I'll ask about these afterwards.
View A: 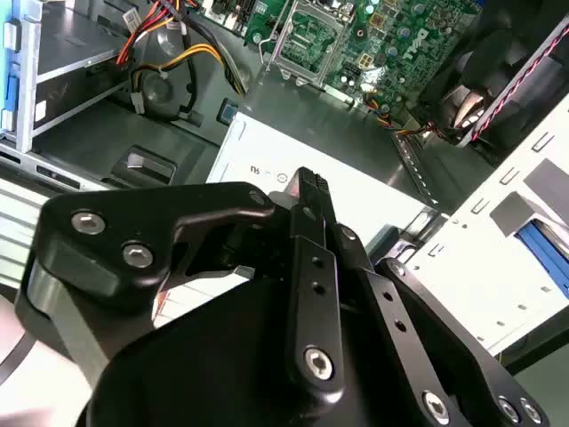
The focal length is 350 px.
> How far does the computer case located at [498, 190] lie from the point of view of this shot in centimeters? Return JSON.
{"estimate_cm": 19.3}
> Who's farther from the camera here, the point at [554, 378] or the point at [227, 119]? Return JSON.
{"estimate": "point at [554, 378]"}
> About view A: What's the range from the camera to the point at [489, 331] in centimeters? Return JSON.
{"estimate_cm": 51.1}
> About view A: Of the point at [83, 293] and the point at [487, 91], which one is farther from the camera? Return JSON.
{"estimate": "point at [487, 91]"}
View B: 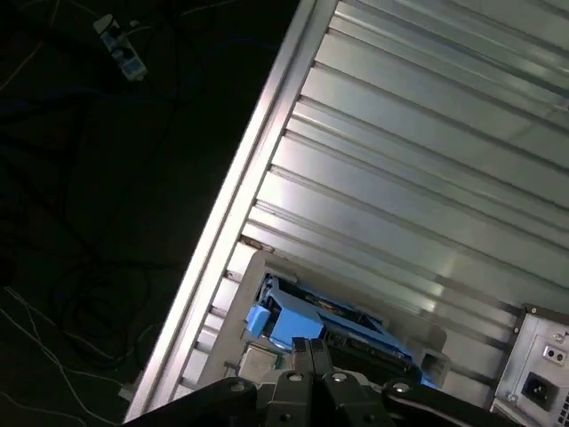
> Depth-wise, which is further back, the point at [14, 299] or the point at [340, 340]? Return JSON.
{"estimate": "point at [14, 299]"}
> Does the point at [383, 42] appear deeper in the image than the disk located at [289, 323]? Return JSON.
{"estimate": true}
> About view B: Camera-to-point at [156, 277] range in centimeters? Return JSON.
{"estimate_cm": 117.3}
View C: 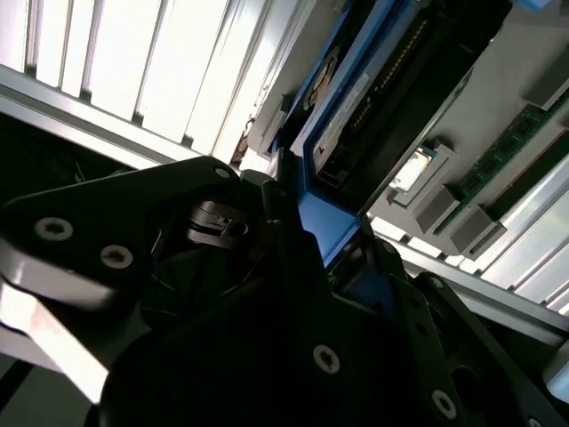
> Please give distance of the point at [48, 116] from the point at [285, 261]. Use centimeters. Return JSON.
{"estimate_cm": 26.5}
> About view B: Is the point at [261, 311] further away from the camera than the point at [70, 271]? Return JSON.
{"estimate": false}
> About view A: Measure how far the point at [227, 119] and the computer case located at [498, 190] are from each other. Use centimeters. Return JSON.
{"estimate_cm": 24.7}
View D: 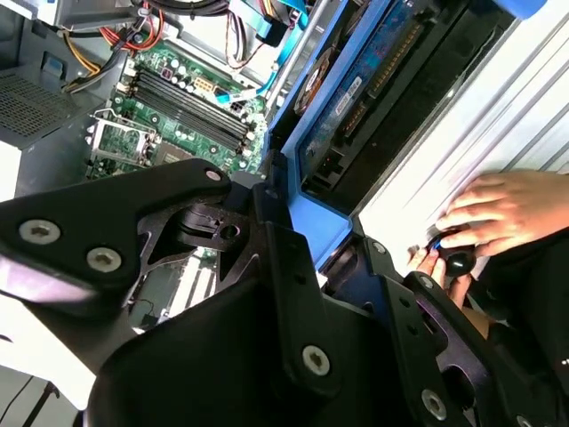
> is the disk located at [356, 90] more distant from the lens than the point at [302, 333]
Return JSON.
{"estimate": true}
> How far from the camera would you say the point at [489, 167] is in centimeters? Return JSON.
{"estimate_cm": 44.4}
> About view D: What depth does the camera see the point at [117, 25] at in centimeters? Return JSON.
{"estimate_cm": 32.4}
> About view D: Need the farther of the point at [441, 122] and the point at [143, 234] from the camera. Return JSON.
{"estimate": "point at [441, 122]"}
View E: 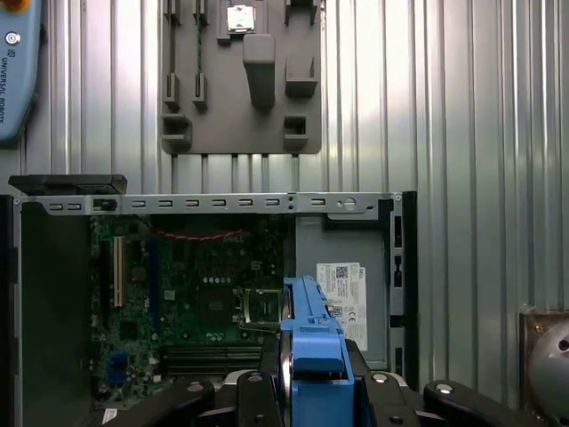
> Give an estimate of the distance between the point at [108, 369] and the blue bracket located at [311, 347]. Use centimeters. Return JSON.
{"estimate_cm": 41.7}
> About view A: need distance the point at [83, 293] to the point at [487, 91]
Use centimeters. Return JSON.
{"estimate_cm": 22.6}
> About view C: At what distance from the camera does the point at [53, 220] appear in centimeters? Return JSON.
{"estimate_cm": 6.8}
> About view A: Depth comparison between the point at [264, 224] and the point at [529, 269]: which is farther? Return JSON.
{"estimate": "point at [529, 269]"}
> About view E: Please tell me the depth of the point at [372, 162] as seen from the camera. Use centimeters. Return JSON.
{"estimate_cm": 46.3}
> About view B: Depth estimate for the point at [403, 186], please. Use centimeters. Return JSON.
{"estimate_cm": 36.9}
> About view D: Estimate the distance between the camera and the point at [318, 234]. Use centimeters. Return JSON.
{"estimate_cm": 13.8}
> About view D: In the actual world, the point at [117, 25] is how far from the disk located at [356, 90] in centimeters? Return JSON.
{"estimate_cm": 29.7}
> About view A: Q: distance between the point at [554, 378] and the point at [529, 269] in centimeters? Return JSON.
{"estimate_cm": 172.0}
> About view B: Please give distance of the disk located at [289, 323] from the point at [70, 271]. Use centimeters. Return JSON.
{"estimate_cm": 120.7}
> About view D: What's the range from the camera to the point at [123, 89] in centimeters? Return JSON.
{"estimate_cm": 37.2}
